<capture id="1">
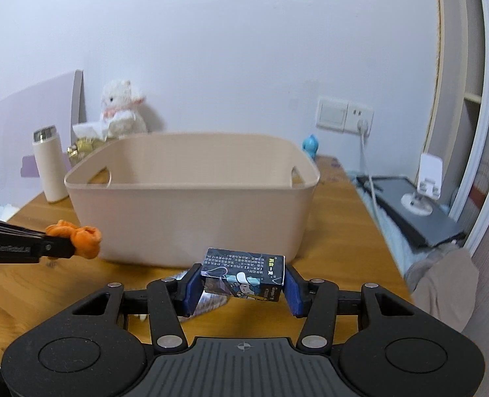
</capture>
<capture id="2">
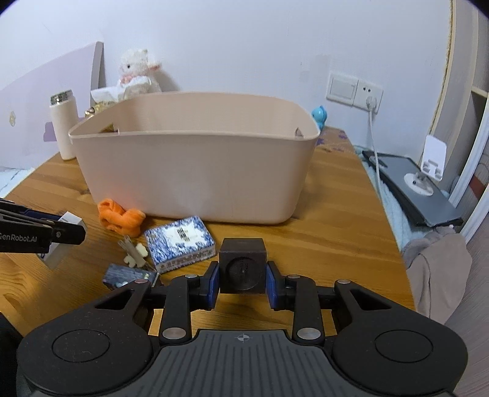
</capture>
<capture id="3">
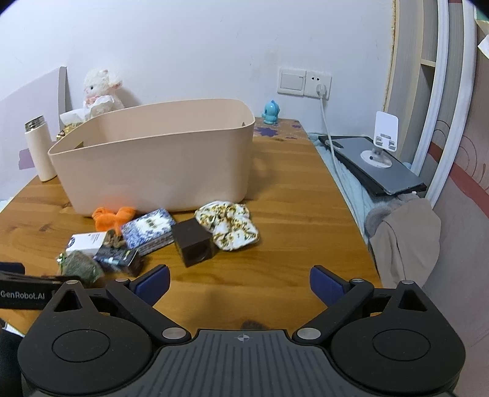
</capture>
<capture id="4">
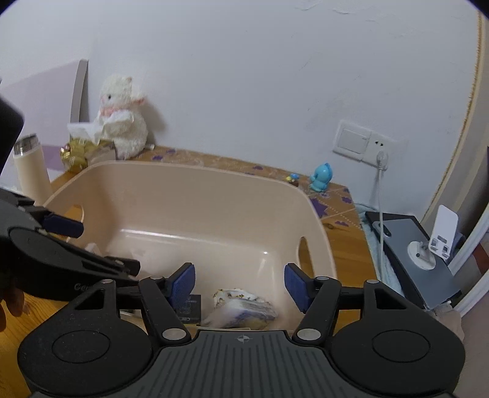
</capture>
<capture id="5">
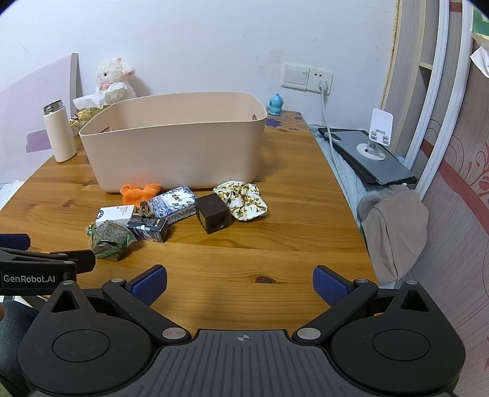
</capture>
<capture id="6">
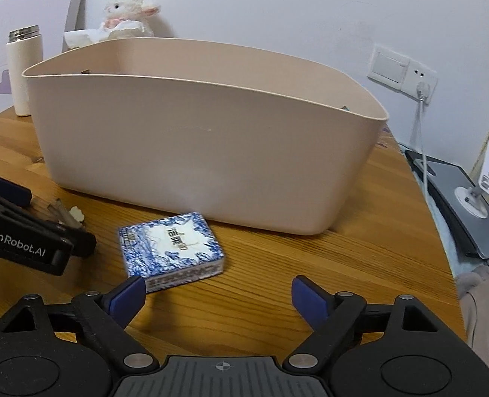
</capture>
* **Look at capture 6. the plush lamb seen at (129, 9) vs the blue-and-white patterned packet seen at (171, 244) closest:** blue-and-white patterned packet
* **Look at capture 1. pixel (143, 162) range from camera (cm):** 41
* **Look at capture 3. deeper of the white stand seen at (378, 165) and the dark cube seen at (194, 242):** white stand
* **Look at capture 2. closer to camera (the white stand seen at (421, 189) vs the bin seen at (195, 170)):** bin
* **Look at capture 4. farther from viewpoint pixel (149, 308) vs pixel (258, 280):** pixel (258, 280)
